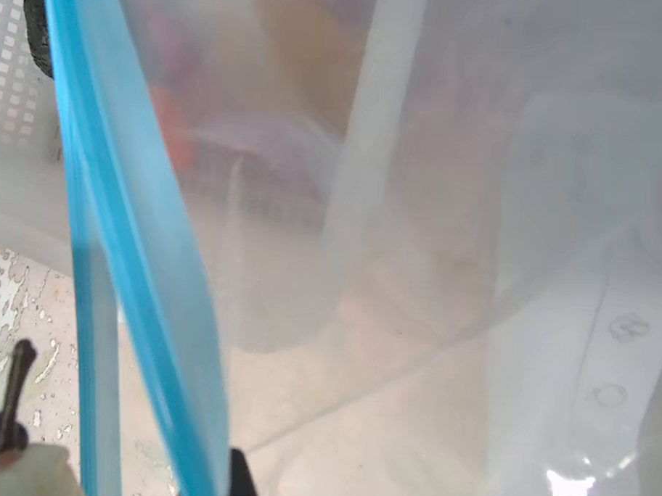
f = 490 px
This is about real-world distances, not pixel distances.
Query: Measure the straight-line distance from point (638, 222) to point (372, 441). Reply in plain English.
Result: Straight line: 15.5 centimeters.
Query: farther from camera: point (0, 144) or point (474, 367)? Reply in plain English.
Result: That's point (0, 144).
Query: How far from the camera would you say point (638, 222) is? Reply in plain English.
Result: That's 24.6 centimeters.
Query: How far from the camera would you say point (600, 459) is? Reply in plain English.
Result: Point (600, 459) sits about 25.3 centimeters away.
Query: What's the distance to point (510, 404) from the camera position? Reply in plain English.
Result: That's 26.4 centimeters.
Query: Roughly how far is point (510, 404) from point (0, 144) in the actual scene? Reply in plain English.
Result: I get 37.7 centimeters.
